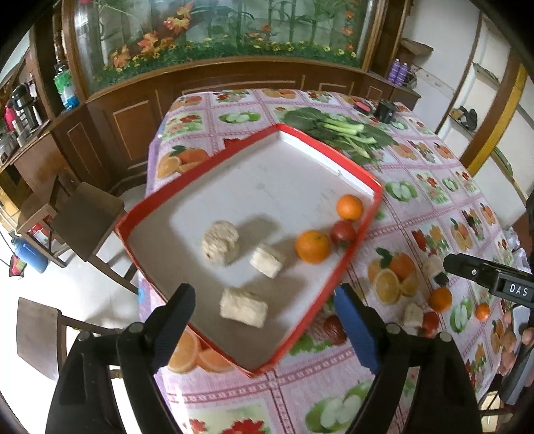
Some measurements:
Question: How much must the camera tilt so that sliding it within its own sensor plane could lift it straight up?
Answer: 55 degrees

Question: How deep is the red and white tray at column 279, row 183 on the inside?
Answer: 2.5cm

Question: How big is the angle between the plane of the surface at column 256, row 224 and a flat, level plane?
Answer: 2 degrees

